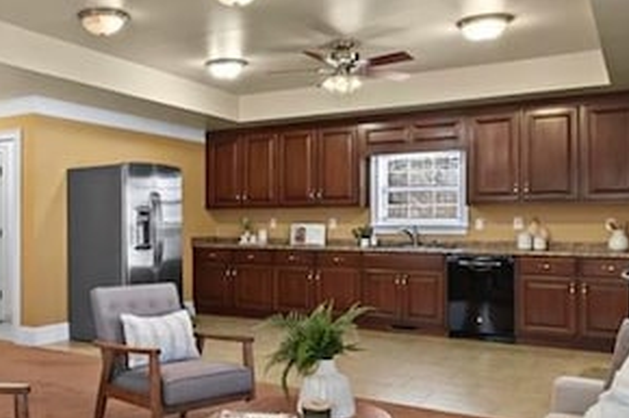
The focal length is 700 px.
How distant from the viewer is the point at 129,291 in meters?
4.06

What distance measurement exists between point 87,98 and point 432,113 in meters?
3.62

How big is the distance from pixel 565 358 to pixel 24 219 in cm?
511

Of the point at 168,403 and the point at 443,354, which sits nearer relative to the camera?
the point at 168,403

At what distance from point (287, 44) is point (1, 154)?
3.70 m

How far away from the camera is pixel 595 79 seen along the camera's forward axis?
6.72 metres

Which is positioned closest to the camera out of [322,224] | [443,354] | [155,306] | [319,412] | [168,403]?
[319,412]

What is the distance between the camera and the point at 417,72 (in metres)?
7.30

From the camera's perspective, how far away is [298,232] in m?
8.68

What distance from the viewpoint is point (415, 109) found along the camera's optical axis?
7.71 meters

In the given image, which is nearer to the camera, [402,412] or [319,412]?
[319,412]

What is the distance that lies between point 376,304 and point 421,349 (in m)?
1.11

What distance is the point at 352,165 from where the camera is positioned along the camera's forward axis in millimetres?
8207

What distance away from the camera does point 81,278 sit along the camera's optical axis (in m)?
6.77

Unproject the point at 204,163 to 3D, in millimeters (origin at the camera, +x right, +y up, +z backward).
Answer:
(-1458, 599, -9117)

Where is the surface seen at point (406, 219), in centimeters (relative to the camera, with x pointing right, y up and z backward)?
(98, -13, -826)

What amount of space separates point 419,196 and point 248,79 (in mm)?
2391

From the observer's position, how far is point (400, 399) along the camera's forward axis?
16.1ft

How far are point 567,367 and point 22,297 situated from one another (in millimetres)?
4884

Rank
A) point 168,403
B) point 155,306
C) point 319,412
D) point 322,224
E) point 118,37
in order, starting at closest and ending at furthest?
point 319,412, point 168,403, point 155,306, point 118,37, point 322,224

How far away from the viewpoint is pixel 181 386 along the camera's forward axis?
3.51 metres

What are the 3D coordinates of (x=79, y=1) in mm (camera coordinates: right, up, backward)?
(-1551, 1380, -4445)

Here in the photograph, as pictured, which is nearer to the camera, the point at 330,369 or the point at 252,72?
the point at 330,369
